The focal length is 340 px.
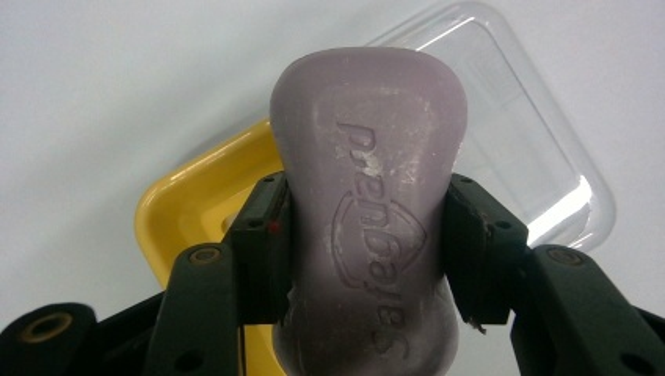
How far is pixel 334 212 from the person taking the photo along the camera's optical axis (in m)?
0.08

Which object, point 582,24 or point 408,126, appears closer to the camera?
point 408,126

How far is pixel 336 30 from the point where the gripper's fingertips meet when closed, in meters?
0.11

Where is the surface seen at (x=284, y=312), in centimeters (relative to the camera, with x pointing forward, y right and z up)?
(8.1, -1.1, -2.9)

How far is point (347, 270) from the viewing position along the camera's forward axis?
0.08m

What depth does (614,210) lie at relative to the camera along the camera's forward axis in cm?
16.8

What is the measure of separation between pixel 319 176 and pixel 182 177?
8.3 centimetres

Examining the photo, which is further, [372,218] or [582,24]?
[582,24]

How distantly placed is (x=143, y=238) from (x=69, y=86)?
0.346 feet

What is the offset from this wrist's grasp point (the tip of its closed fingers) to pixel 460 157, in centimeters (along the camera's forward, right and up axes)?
(5.7, 5.4, 2.3)

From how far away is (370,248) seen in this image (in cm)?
7.8

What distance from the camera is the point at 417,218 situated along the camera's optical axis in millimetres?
79

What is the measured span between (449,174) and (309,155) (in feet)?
0.12

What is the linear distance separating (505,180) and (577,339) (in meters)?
0.13

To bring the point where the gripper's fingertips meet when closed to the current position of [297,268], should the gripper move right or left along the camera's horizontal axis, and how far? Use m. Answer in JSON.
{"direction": "left", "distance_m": 0.018}

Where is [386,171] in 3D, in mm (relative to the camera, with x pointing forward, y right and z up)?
(78, 12, 4)

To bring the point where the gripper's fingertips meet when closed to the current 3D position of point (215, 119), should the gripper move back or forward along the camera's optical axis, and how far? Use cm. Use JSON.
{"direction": "forward", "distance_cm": 6.2}

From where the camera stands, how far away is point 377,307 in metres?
0.08

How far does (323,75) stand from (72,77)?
169 millimetres

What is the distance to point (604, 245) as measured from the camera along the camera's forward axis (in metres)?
0.17

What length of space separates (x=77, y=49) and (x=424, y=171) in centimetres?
19.7

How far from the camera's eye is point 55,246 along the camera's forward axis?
6.96 inches

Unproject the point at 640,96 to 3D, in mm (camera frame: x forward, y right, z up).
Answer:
(168, 153, 46)

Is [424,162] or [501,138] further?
[501,138]

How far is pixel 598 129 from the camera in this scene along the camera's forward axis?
0.17m
